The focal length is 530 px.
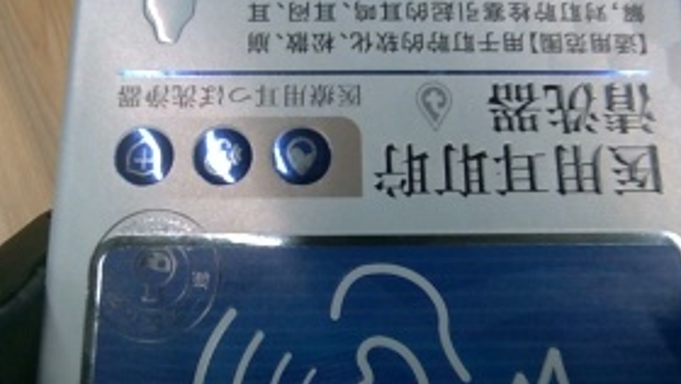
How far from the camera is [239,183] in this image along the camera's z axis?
0.225ft

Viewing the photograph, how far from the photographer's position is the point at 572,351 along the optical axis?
67mm

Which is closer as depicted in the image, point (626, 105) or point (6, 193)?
point (626, 105)

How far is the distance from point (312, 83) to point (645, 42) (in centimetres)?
4.8

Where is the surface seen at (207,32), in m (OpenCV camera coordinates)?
(-0.018, -0.022, 0.072)

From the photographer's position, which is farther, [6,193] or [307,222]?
[6,193]

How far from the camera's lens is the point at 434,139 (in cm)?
7.1

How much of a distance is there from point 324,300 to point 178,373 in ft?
0.07

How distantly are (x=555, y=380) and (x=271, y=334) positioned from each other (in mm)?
35

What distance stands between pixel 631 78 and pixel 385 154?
36mm

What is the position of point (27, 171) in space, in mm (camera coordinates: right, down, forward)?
(-132, -9, 218)

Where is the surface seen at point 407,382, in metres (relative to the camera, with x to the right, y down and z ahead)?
(0.008, 0.023, 0.065)

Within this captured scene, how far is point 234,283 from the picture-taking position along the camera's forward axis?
0.07 m

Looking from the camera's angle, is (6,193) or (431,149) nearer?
(431,149)

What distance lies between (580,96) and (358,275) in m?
0.04

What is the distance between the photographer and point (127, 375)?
0.211ft

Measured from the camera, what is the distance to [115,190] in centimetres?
6.8

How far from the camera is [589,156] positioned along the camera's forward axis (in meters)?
0.07

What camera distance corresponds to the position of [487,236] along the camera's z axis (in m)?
0.07

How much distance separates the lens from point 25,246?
0.231ft
